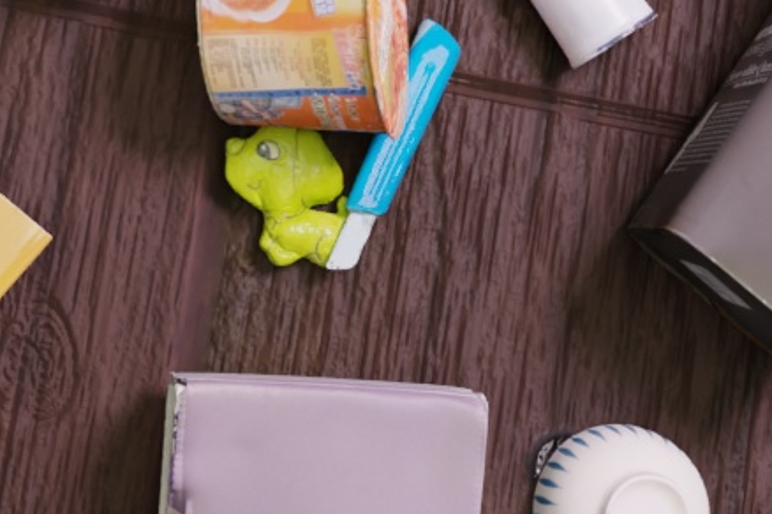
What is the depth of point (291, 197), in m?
1.051
